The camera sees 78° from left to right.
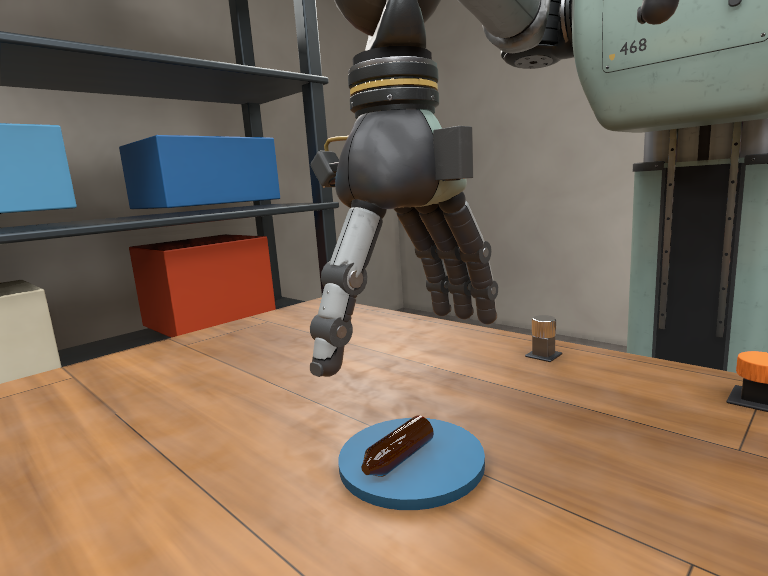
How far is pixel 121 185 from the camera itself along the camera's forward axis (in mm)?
2162

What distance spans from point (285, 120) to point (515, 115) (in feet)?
4.322

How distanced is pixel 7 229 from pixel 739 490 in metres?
1.652

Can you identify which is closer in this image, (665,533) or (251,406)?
(665,533)

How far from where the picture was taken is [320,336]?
0.965 ft

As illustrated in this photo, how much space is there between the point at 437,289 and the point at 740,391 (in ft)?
0.966

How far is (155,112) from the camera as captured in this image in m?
2.234

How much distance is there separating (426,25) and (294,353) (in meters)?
2.982

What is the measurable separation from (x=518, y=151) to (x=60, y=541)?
2803mm

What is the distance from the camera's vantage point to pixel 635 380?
477mm

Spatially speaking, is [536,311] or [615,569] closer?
[615,569]

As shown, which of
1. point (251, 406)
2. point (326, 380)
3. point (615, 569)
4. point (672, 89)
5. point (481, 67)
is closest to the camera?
point (615, 569)

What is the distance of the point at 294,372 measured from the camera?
55.8 centimetres

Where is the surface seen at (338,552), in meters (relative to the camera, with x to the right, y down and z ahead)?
(-0.027, 0.154, 0.278)

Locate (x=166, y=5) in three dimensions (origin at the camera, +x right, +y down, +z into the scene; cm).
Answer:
(-101.4, -131.7, 222.2)

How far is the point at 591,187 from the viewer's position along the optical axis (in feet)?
8.230

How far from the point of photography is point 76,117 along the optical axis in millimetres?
2013

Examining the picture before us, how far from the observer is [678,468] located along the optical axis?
13.15 inches

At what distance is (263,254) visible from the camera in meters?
1.757

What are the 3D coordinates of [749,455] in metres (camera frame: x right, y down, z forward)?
(0.263, 0.121, 0.343)

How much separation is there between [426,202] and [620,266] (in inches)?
97.90

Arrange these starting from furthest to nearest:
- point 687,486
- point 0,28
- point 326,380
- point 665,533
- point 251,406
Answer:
1. point 0,28
2. point 326,380
3. point 251,406
4. point 687,486
5. point 665,533
